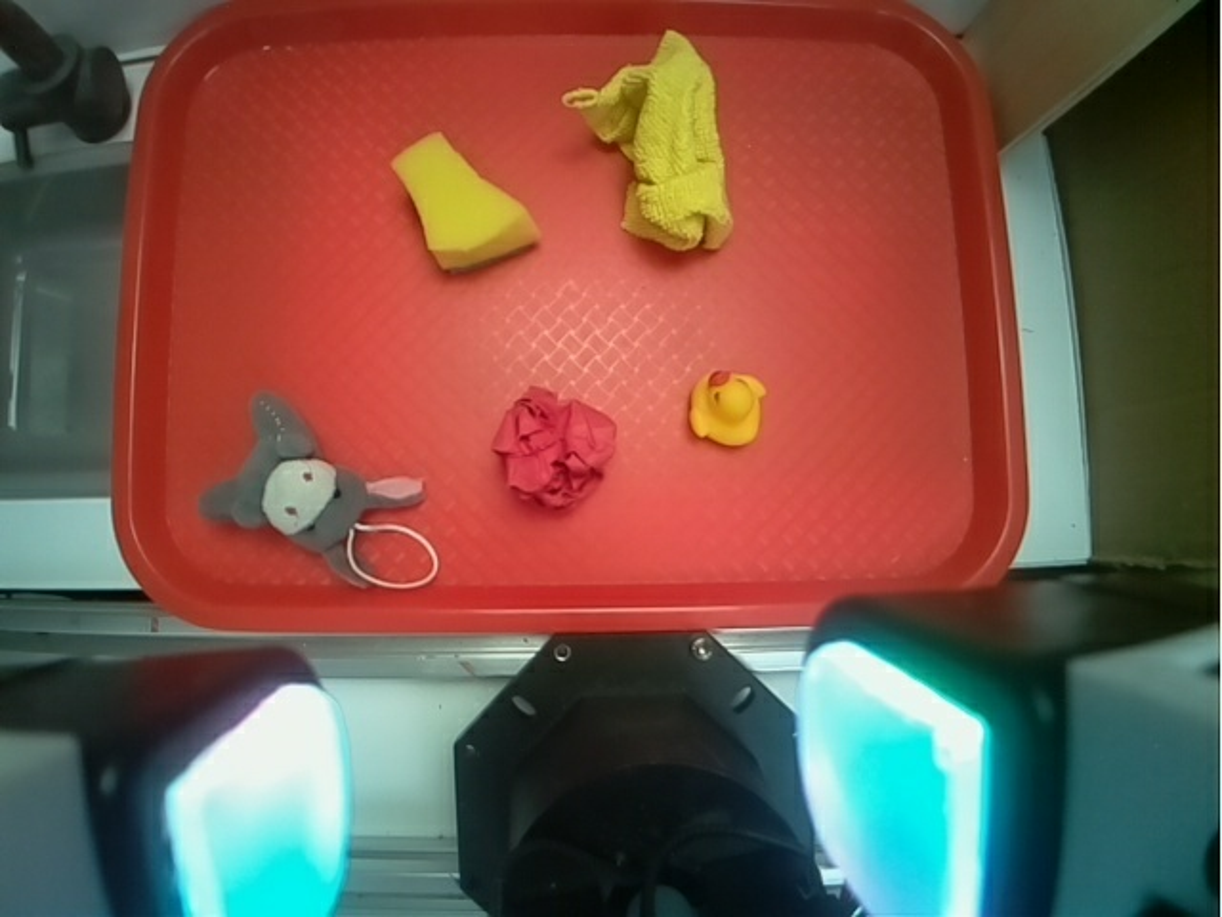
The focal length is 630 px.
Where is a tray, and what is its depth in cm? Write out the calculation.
Position in the image: (860, 289)
Edges: (121, 317), (1014, 317)
Size in pixels = 1014 - 121 = 893 px
Actual size ~ 41.9 cm
Depth = focal length * actual size / size in pixels = 630 * 41.9 / 893 = 29.6 cm
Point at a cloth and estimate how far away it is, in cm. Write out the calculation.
Position in the image: (674, 142)
Edges: (627, 65), (715, 249)
Size in pixels = sqrt((715 - 627)**2 + (249 - 65)**2) = 204 px
Actual size ~ 8.7 cm
Depth = focal length * actual size / size in pixels = 630 * 8.7 / 204 = 26.9 cm
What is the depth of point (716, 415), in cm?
27.8
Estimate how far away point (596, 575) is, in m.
0.29
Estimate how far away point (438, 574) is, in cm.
28.7
